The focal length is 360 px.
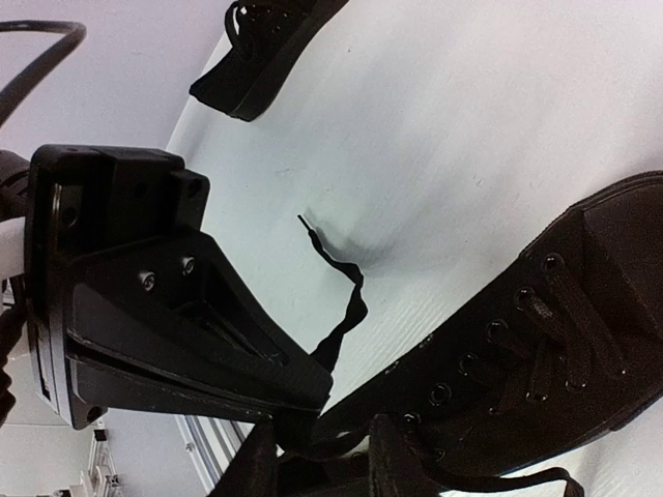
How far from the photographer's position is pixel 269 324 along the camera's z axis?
0.117 m

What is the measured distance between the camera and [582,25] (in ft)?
0.461

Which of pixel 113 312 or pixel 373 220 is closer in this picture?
pixel 113 312

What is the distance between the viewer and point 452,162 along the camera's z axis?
0.197 m

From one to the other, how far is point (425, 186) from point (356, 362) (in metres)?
0.118

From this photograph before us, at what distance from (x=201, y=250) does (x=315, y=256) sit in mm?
144

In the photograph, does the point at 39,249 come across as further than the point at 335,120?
No

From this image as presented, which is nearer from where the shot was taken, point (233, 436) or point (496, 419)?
point (496, 419)

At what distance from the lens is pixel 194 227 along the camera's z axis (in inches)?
5.24

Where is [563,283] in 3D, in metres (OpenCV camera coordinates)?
(0.085, 0.012, 0.107)

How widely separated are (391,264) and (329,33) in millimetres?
231

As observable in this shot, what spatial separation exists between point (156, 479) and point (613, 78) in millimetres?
640

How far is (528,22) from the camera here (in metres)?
0.165

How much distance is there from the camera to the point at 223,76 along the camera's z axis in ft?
1.022

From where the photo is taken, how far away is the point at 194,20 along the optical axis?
46.7 cm

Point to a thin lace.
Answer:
(355, 309)

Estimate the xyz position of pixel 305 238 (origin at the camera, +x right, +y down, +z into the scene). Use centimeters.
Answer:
(-1.5, -0.8, 27.5)

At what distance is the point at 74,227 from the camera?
0.290 ft
